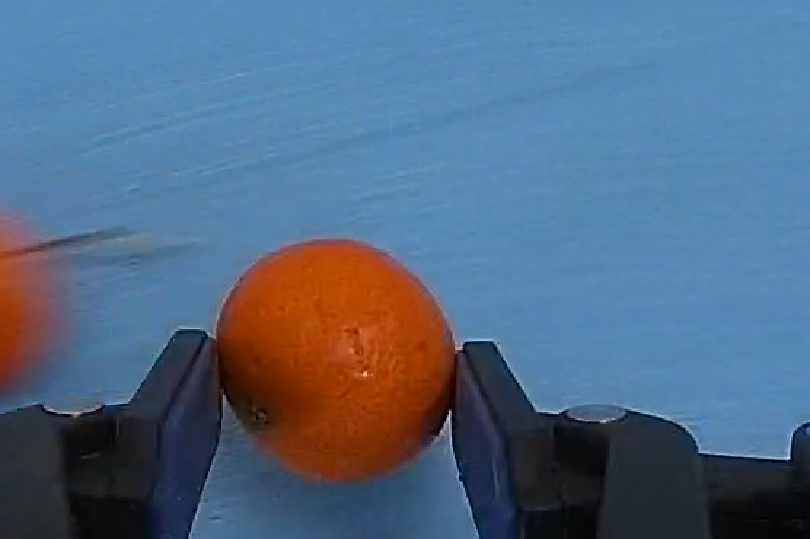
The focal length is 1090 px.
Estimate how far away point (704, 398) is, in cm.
18.5
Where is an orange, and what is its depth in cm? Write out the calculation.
Location: (337, 350)
Edges: (269, 253), (403, 463)
Size in the image = sqrt((403 - 269)**2 + (463 - 253)**2) = 249 px
True size ~ 3.2 cm
Depth = focal length * true size / size in the image = 1090 * 3.2 / 249 = 14.0 cm
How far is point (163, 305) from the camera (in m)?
0.21
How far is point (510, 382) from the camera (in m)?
0.12
